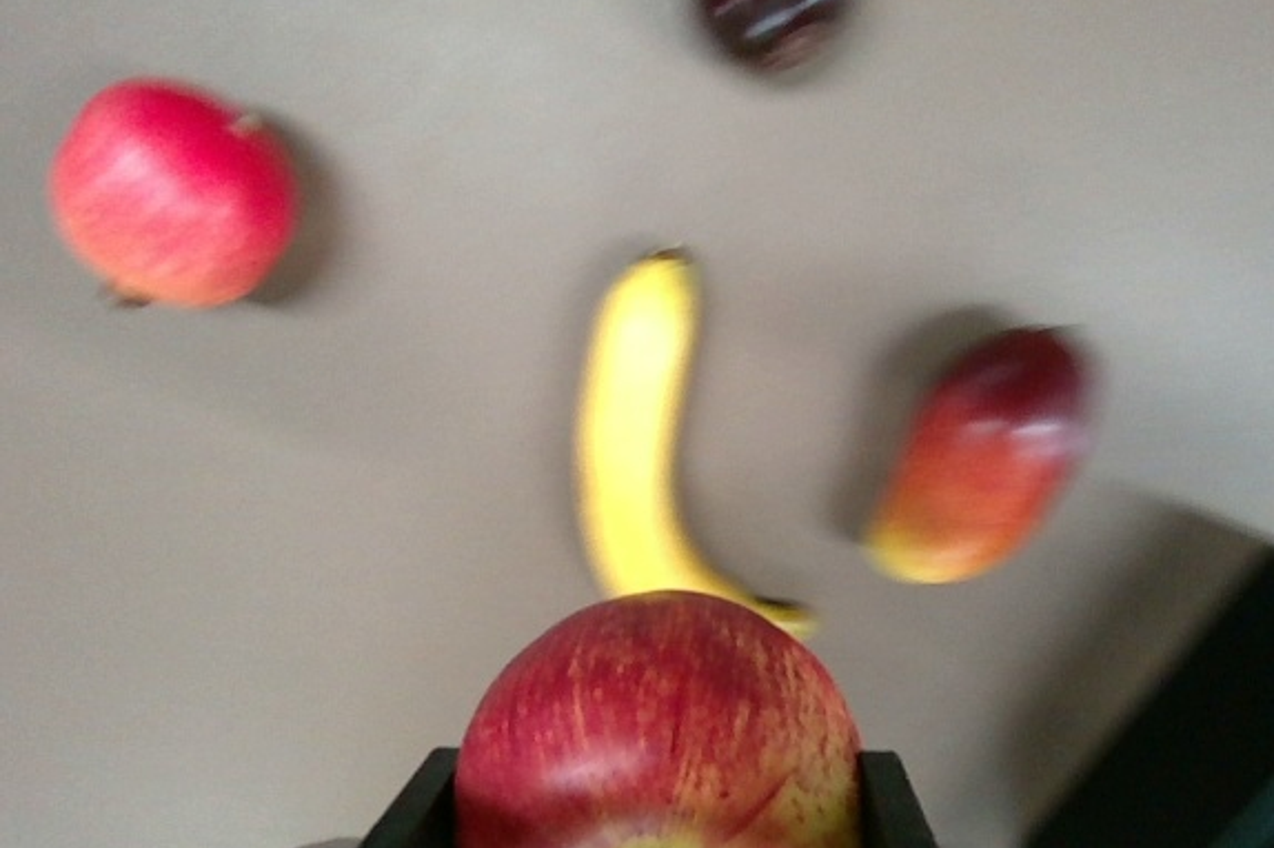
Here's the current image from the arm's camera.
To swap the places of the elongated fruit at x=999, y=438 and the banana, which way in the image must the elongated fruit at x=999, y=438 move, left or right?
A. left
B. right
A.
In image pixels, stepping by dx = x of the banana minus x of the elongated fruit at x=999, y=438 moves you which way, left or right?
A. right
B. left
B.
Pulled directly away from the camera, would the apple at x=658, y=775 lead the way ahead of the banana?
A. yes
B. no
B.
